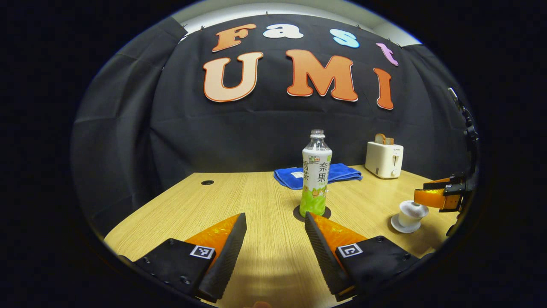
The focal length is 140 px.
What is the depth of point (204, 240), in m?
0.082
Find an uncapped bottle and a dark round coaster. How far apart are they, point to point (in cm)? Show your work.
Uncapped bottle: at (316, 174), depth ≈ 25.4 cm
Dark round coaster: at (297, 214), depth ≈ 30.7 cm
Difference across the image ≈ 12.5 cm
Depth difference = 30.7 - 25.4 = 5.3 cm
Distance = sqrt(difference across the image^2 + depth difference^2) = sqrt(12.5^2 + 5.3^2) = 13.6 cm
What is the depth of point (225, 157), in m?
0.593
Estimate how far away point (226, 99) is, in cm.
52.5
